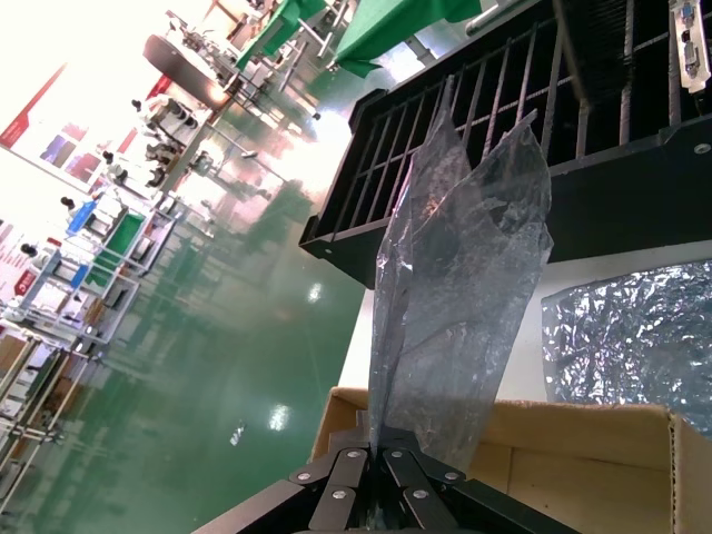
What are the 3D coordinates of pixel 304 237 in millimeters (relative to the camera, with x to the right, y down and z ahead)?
(-78, -44, 704)

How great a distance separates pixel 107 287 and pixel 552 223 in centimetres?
640.4

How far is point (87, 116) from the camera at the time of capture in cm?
635.6

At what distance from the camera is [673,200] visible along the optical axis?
37.5 cm

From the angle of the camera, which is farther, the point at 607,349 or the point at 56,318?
the point at 56,318

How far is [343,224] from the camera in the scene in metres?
0.70

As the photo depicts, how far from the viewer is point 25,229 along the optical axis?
5.80m

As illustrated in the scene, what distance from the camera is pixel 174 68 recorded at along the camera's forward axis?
6647mm

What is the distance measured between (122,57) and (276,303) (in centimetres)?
573.4

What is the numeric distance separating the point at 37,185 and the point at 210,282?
144.80 inches

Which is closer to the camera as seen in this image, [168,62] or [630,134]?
[630,134]

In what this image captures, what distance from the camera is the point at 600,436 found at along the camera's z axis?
1.027 ft

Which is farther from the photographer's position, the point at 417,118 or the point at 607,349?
the point at 417,118

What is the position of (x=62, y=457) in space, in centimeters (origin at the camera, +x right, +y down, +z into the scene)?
(-316.9, 210.6, 471.2)

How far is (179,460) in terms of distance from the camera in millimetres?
2848

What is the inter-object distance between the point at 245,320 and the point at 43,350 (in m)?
3.55

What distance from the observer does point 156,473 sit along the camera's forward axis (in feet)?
9.82

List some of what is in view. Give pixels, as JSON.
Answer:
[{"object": "bag", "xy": [456, 289]}]
